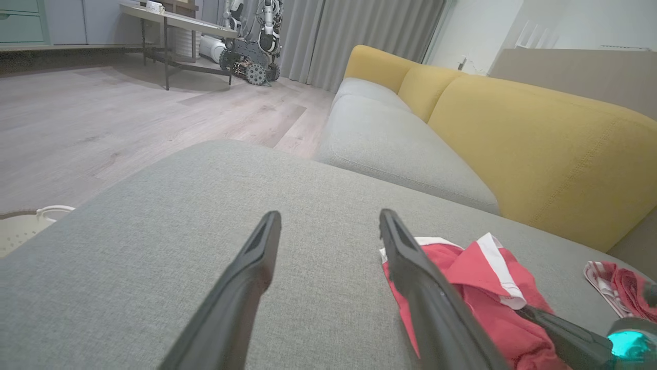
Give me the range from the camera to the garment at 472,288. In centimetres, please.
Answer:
around 22.6 cm
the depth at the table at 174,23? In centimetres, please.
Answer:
around 156.5 cm
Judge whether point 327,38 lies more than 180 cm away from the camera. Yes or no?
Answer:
yes
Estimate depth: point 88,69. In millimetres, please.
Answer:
around 1640 mm
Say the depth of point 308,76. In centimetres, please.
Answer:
around 345.4 cm
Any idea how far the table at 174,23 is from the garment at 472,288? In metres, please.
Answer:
around 2.117 m
